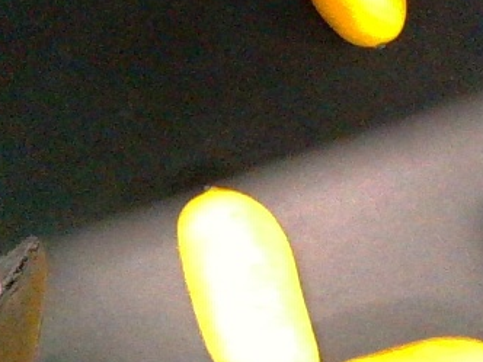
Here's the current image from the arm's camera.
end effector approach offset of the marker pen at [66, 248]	not in this picture
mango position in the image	[246, 290]
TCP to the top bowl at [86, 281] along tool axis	not in frame
